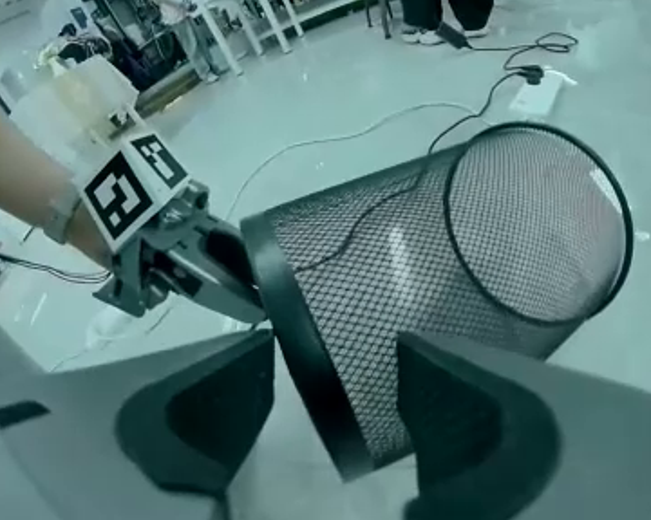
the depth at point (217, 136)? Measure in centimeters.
Approx. 116.6 centimeters.

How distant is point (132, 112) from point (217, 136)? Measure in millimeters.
Approx. 1324 millimeters.

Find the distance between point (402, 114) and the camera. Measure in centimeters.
Approx. 66.3 centimeters.

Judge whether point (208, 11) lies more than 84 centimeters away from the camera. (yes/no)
Yes.

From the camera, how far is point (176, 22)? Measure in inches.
Approx. 73.5 inches.

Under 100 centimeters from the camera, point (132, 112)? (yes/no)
No.

